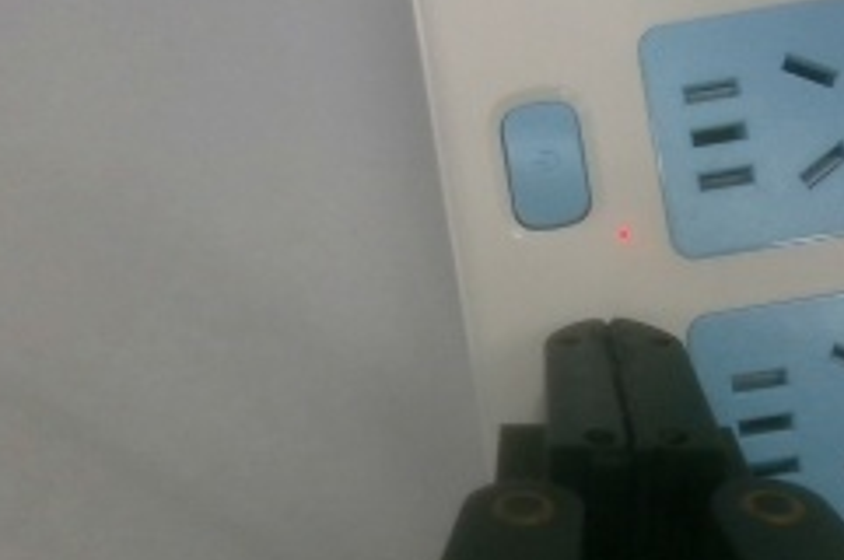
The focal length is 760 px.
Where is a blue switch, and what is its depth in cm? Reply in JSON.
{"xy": [548, 183], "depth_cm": 11.1}
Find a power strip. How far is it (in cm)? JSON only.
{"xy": [670, 71], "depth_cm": 11.0}
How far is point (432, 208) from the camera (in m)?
0.141
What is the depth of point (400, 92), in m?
0.140
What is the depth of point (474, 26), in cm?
11.1
